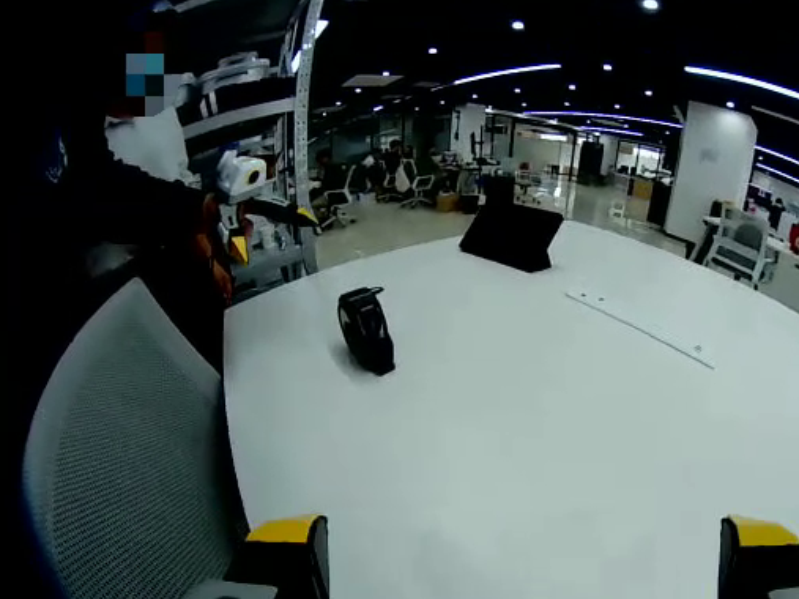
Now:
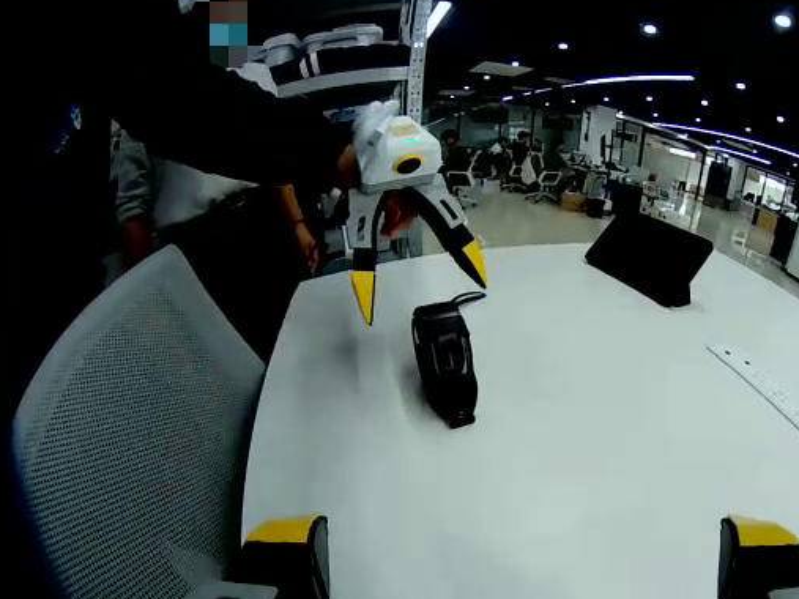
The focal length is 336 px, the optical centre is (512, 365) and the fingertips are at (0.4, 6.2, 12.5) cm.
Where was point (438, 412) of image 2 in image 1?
[367, 367]
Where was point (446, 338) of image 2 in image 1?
[367, 308]
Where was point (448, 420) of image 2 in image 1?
[375, 371]
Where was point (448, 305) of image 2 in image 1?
[363, 289]
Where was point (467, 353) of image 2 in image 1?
[382, 319]
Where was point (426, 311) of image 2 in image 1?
[349, 295]
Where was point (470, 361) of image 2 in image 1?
[385, 326]
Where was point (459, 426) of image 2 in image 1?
[384, 374]
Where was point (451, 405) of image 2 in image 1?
[375, 361]
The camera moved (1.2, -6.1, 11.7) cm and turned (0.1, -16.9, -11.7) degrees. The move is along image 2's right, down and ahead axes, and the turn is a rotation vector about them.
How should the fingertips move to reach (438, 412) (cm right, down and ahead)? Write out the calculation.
In image 1: (367, 367)
Lens distortion: small
Corrected for the turn = (367, 367) rotated by (-0.1, 16.9, 11.7) degrees = (476, 350)
Shift in y = 350 − 412 = -62 px
Pixels from centre = 350 − 365 = -15 px
Depth = (focal length × move down − pixels from centre × move ahead) / shift = (336 × (-6.1) − (-15) × 11.7) / (-62) = (-2049.6 − (-175.5)) / (-62) = -1874.1 / (-62) = 30.2 cm
Right of the camera ≈ -6.8 cm
Down from the camera ≈ 4.3 cm
Offset = (right, down, depth) − fingertips = (-6.8, 4.3, 30.2) − (0.4, 6.2, 12.5) = (-7.2, -1.9, 17.7) cm
Would the fingertips close on that exact spot? no
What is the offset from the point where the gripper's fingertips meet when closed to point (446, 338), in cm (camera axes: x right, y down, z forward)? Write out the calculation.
In image 1: (367, 308)
Lens distortion: too large to triangulate
Estimated depth ≈ 27.0 cm
Right of the camera = (x − centre x) × depth / focal length = (446 − 512) × 27.0 / 336 = -5.3 cm
Down from the camera = (y − centre y) × depth / focal length = (338 − 365) × 27.0 / 336 = -2.2 cm
Offset = (right, down, depth) − fingertips = (-5.3, -2.2, 27.0) − (0.4, 6.2, 12.5) = (-5.7, -8.4, 14.5) cm
Would the fingertips close on that exact spot? no
